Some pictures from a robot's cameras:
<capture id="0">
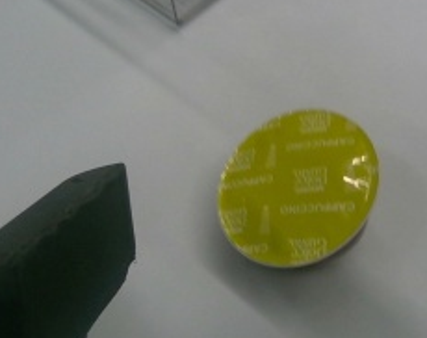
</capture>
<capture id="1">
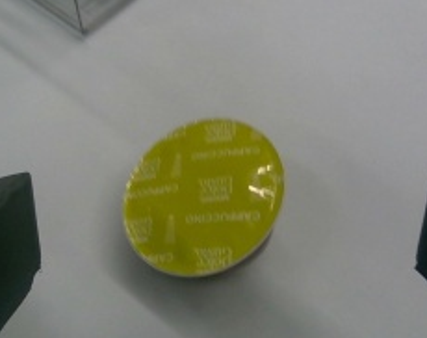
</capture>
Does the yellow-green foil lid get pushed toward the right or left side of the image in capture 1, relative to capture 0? Left.
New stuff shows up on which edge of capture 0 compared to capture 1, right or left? Left.
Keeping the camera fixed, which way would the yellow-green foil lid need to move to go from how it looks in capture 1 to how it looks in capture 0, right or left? Right.
